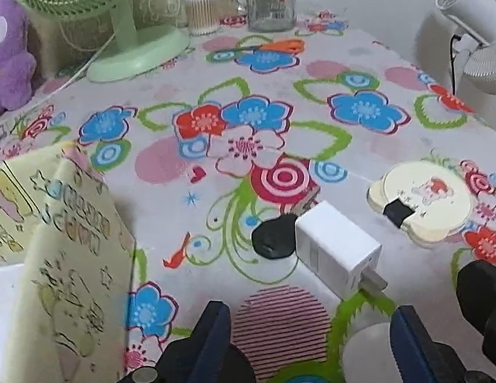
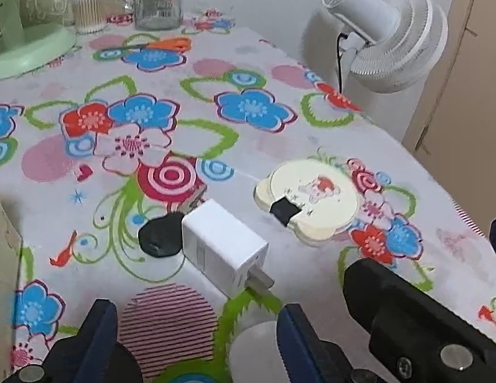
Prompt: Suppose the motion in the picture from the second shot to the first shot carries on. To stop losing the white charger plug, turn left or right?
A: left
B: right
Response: B: right

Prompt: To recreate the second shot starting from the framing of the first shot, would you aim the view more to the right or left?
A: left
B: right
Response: B: right

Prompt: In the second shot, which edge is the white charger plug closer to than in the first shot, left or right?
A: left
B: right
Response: A: left

